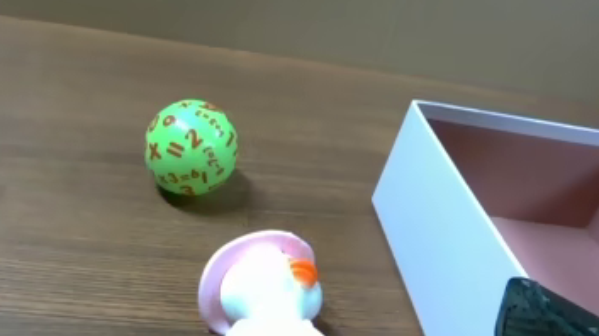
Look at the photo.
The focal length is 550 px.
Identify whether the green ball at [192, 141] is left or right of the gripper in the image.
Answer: Left
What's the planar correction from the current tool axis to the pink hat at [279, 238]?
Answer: Right by 2.2 centimetres, then down by 12.1 centimetres
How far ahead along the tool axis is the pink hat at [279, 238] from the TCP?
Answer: About 16.6 centimetres
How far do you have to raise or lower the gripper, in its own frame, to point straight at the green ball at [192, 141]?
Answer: Down by 10.1 centimetres
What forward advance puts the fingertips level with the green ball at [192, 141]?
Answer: About 23.7 centimetres
